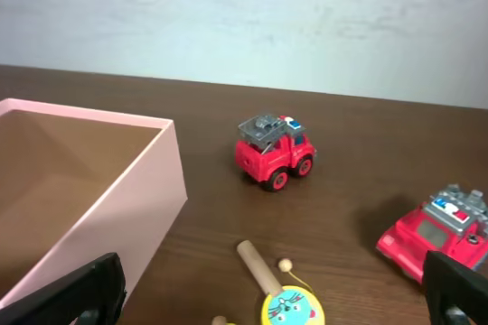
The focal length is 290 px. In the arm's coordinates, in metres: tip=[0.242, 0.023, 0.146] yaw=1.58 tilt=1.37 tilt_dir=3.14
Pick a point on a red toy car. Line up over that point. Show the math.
Red toy car: at (452, 226)
Going straight down, the gripper lands: below the picture
Error right in the picture ≈ 0.144 m
Error up in the picture ≈ 0.093 m
Picture right, in the arm's axes = (cos(yaw), sin(yaw)) = (cos(1.58), sin(1.58)) = (-0.009, 1.000)
Picture up, in the arm's axes = (-sin(yaw), cos(yaw)) = (-1.000, -0.009)
Move = error right * picture right + error up * picture up = 0.144 * (-0.009, 1.000) + 0.093 * (-1.000, -0.009) = (-0.094, 0.143) m
Goal = tip + move = (0.242, 0.023) + (-0.094, 0.143) = (0.148, 0.166) m
Length of the move = sqrt((-0.094)^2 + 0.143^2) = 0.171 m
Lined up to begin with (within 0.02 m)? 0.171 >= 0.02, so no
